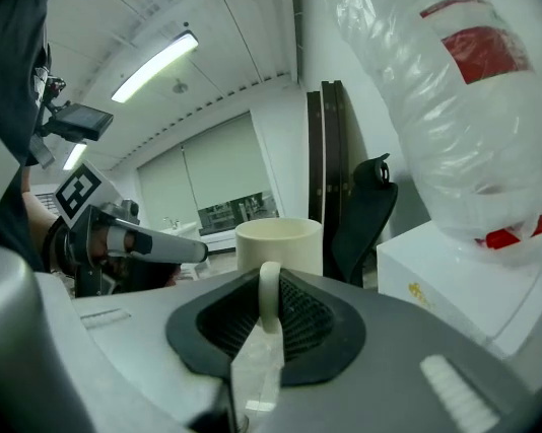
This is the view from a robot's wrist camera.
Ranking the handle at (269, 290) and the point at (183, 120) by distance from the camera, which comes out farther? The point at (183, 120).
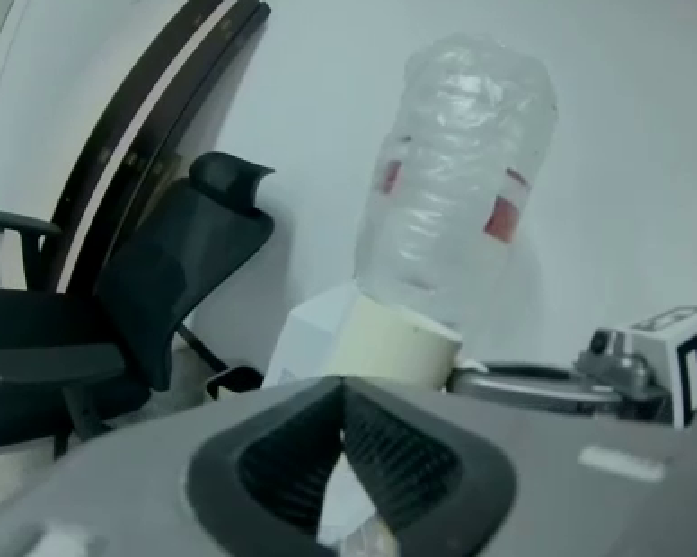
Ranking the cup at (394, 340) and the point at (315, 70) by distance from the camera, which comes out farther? The point at (315, 70).
